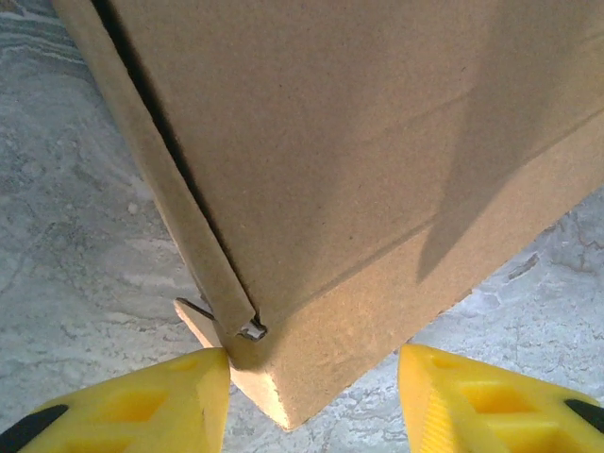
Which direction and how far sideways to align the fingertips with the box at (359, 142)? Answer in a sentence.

For the fingers to line up with the box at (359, 142), the hand should shift 0.010 m right.

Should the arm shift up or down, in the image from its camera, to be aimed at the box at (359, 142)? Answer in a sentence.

For the jaws to point directly at the box at (359, 142), the camera frame direction is up.

